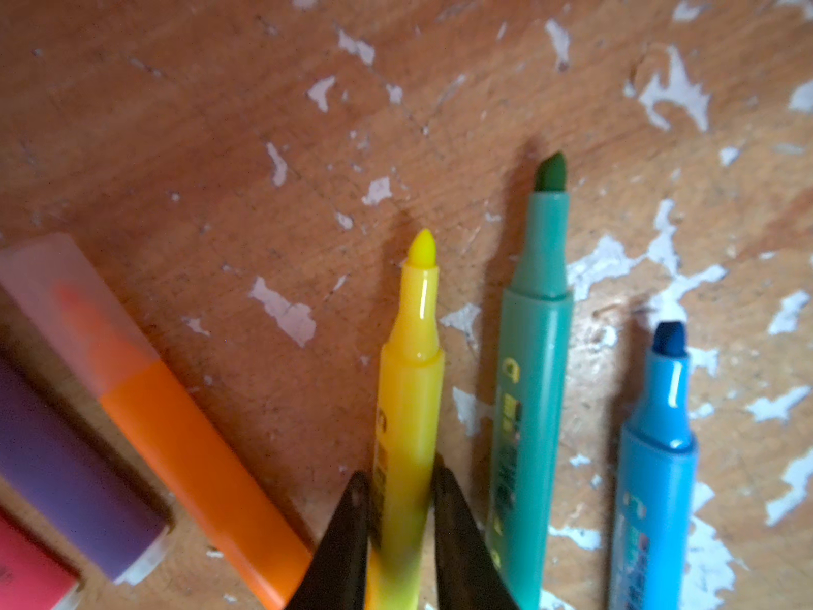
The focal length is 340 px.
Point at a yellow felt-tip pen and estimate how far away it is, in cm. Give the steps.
Pixel: (412, 357)
Edge pixels: (376, 418), (438, 422)
Size in the image = √((438 − 376)² + (422 − 418)²) = 62 px
Physical size ≈ 1.5 cm
Depth = focal length × physical size / size in the image = 340 × 1.5 / 62 = 8.2 cm
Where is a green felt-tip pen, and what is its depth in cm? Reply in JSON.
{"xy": [537, 299], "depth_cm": 7.3}
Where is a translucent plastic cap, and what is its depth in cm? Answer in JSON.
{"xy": [47, 274], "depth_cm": 7.7}
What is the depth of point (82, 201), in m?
0.08
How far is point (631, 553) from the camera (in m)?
0.09
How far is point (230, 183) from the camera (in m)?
0.08
